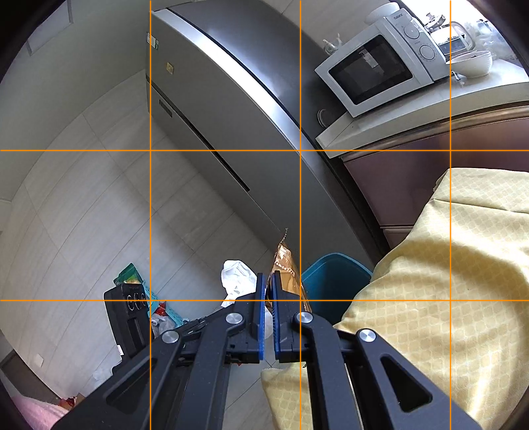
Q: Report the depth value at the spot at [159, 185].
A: approx. 124.2 centimetres
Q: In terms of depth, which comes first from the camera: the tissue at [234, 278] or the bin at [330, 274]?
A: the tissue
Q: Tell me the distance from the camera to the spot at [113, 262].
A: approx. 108.6 centimetres
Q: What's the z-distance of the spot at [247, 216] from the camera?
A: approx. 132.3 centimetres
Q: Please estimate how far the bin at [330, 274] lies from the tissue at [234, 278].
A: approx. 26.7 centimetres
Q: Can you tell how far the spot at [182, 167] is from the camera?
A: approx. 130.4 centimetres
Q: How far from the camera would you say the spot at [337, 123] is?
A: approx. 63.8 centimetres
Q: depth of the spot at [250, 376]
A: approx. 102.2 centimetres
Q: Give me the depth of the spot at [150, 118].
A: approx. 118.6 centimetres
